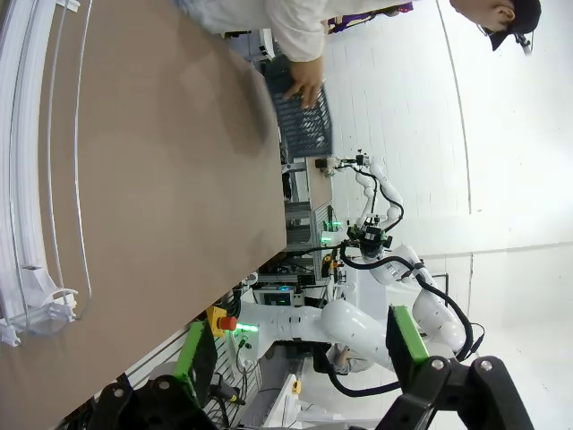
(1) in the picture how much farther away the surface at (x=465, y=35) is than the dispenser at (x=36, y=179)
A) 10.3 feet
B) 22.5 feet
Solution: A)
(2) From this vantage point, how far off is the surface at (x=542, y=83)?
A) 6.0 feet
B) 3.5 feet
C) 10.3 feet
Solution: C)
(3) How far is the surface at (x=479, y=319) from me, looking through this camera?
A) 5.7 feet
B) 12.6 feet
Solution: B)
